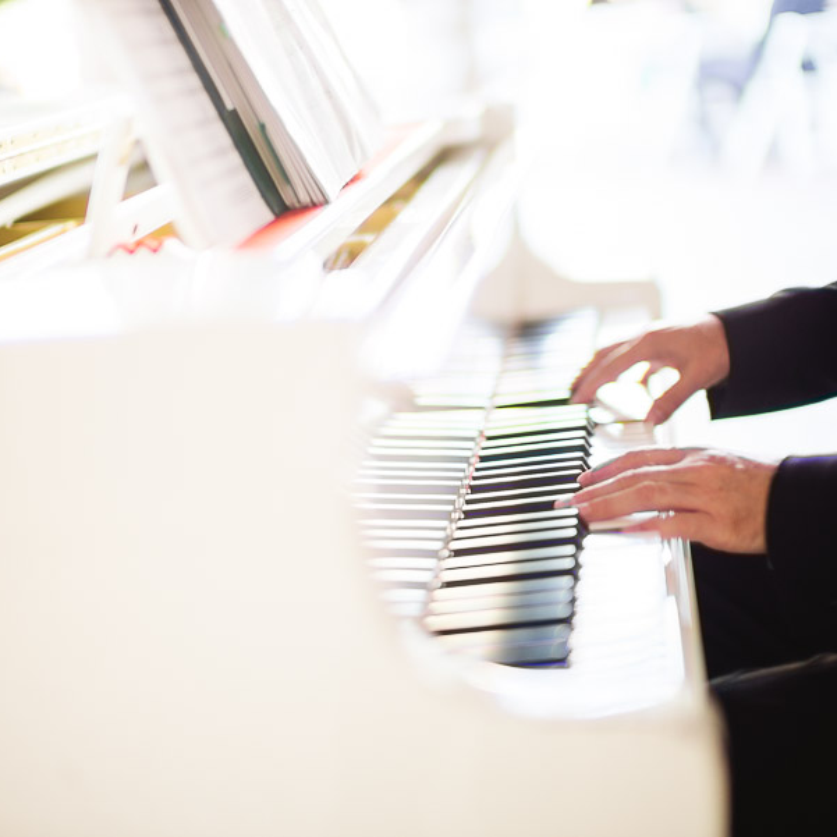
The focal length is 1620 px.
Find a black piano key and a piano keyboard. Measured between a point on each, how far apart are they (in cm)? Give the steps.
Black piano key: at (500, 617), depth ≈ 106.9 cm
Piano keyboard: at (493, 500), depth ≈ 121.5 cm
Difference across the image ≈ 7.0 cm
Depth difference = 121.5 - 106.9 = 14.6 cm
Total distance = sqrt(difference across the image^2 + depth difference^2) = sqrt(7.0^2 + 14.6^2) = 16.2 cm
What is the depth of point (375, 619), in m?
0.912
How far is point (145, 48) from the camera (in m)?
1.176
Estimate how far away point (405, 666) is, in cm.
91.7
